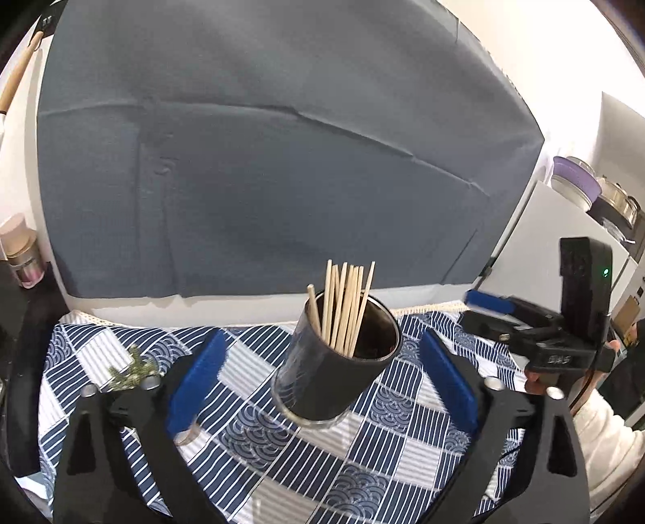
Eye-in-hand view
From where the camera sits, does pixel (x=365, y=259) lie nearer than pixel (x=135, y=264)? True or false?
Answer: False.
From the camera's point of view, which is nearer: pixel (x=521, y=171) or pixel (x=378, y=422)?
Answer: pixel (x=378, y=422)
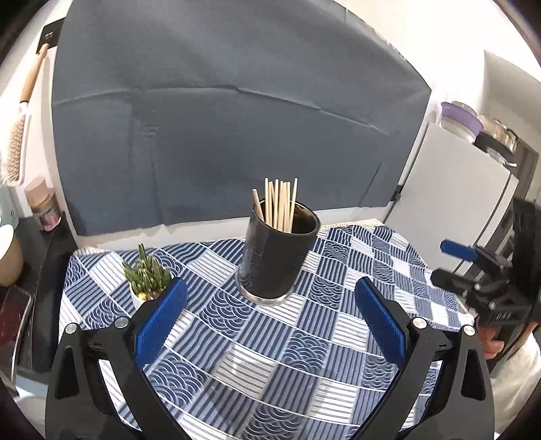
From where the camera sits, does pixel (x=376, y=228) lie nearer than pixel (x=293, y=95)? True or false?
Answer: False.
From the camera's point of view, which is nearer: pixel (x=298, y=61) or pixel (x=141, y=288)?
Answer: pixel (x=141, y=288)
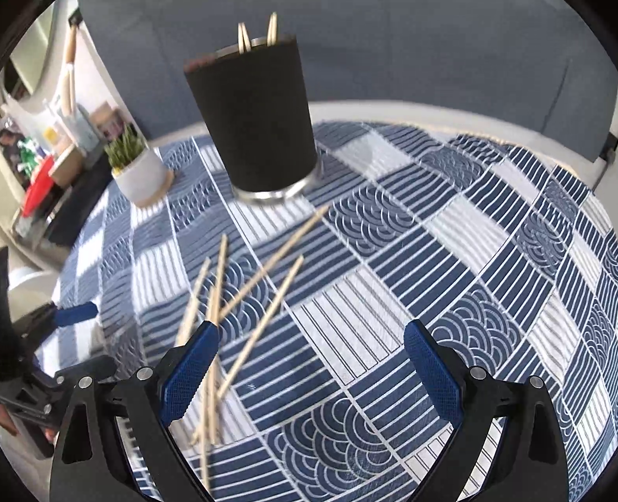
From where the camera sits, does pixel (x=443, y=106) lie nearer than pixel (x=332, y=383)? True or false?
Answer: False.
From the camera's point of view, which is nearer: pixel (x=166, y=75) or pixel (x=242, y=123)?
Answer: pixel (x=242, y=123)
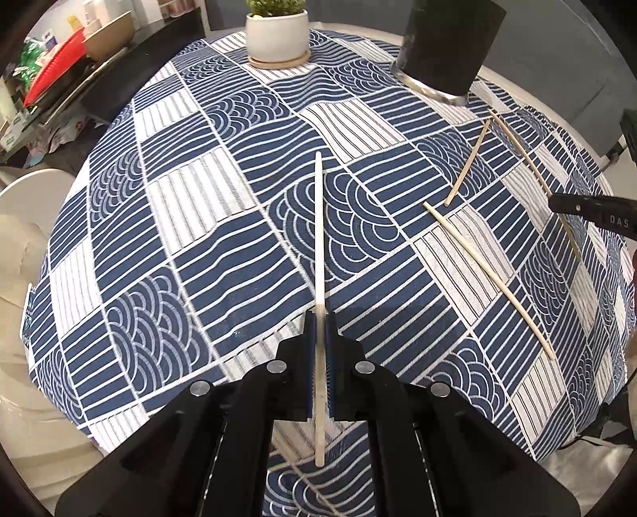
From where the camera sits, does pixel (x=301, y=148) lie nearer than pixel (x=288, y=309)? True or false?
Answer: False.
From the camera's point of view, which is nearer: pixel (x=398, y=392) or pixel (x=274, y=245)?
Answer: pixel (x=398, y=392)
